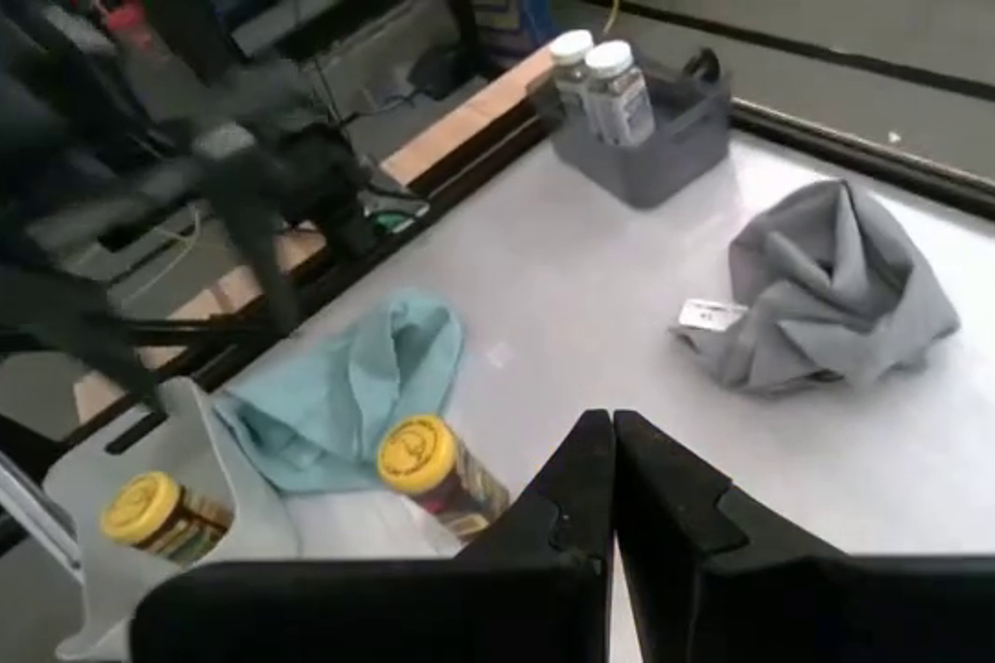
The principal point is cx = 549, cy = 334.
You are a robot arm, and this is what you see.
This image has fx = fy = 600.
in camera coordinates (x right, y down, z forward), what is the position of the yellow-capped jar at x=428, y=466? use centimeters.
[-7.8, 7.9, 35.4]

